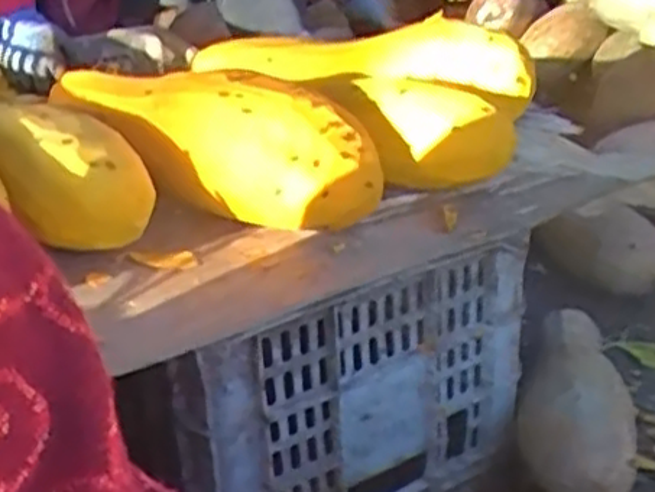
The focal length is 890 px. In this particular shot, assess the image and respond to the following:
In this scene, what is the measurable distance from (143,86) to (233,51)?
254mm

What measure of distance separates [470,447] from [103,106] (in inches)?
18.42

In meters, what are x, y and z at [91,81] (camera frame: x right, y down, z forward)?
(-0.218, -0.152, 0.824)

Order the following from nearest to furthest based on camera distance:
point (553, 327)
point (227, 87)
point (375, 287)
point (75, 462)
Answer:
point (75, 462) → point (375, 287) → point (227, 87) → point (553, 327)

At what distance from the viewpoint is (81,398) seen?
0.184 meters

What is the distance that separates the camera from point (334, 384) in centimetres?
72.5

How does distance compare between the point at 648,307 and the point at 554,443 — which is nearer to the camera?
the point at 554,443

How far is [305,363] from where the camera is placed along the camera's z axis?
0.705 m

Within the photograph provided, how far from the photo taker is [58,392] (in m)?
0.182

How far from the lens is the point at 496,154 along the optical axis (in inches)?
31.83

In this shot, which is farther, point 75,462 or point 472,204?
point 472,204

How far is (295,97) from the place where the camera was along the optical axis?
74.7 centimetres

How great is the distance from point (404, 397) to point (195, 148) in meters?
0.280

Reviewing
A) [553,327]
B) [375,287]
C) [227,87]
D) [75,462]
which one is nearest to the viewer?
[75,462]

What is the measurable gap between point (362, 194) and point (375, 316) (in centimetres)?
10.0

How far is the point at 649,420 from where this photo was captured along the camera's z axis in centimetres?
89.7

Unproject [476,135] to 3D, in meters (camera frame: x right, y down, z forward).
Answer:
(0.131, -0.097, 0.777)

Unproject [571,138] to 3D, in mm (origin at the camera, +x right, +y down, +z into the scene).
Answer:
(258, -114, 932)

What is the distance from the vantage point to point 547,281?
113.3 centimetres

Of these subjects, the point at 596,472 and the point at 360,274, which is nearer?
the point at 360,274

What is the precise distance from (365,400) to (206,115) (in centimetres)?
28.0

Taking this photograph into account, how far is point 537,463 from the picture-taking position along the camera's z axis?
80.9cm

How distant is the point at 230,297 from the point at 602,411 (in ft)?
1.176
